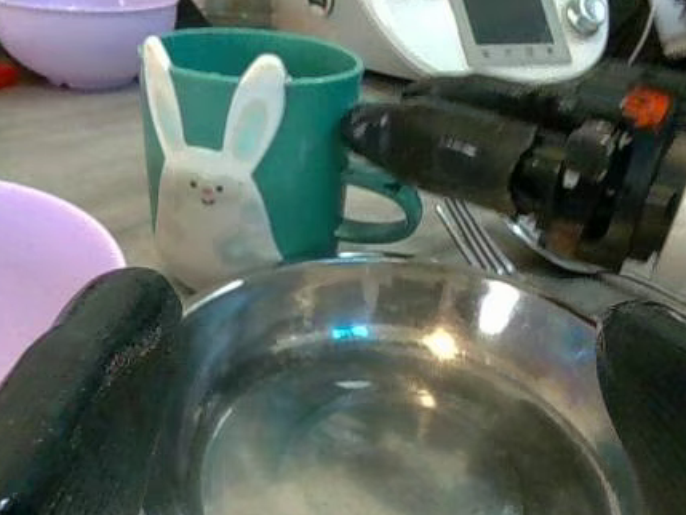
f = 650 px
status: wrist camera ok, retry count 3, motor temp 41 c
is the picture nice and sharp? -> not really, it's a bit soft and smudgy, with some bright glare on the metal.
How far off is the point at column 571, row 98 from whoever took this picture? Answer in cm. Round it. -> Approximately 19 cm
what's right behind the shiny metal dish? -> a mug with a bunny on it
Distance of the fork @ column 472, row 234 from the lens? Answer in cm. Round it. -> Approximately 33 cm
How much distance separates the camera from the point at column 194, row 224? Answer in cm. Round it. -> Approximately 23 cm
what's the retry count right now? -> the retry count is 3.
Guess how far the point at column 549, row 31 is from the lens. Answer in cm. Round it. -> Approximately 59 cm
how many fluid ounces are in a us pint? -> 16 fluid ounces
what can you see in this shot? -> there's a green bunny mug, a shiny metal dish, light purple bowls, a fork, black gripper parts and a white appliance with a screen.
